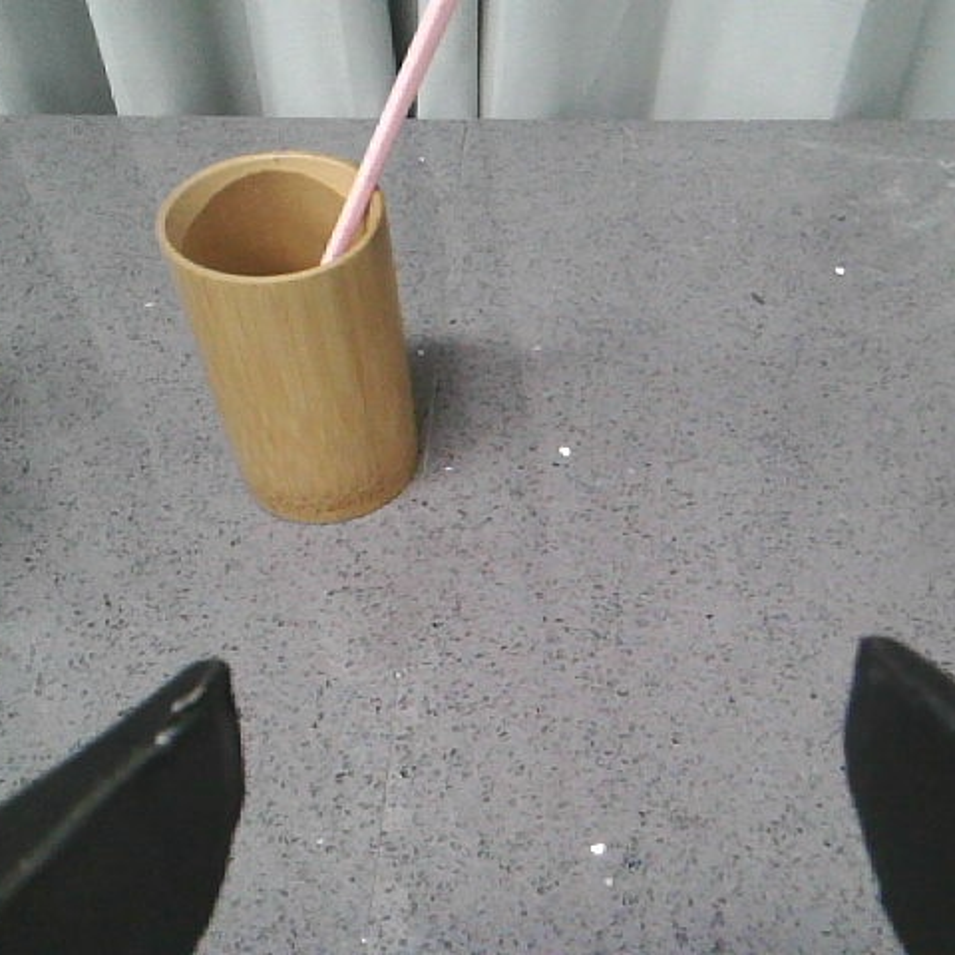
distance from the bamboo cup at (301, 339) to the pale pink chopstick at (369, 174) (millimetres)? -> 65 millimetres.
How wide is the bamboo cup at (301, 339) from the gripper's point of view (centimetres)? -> 7.2 centimetres.
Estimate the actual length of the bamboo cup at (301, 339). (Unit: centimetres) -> 14.5 centimetres.
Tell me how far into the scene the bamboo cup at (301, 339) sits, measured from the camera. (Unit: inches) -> 13.1 inches.
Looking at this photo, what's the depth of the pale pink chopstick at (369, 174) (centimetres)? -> 34.8 centimetres.
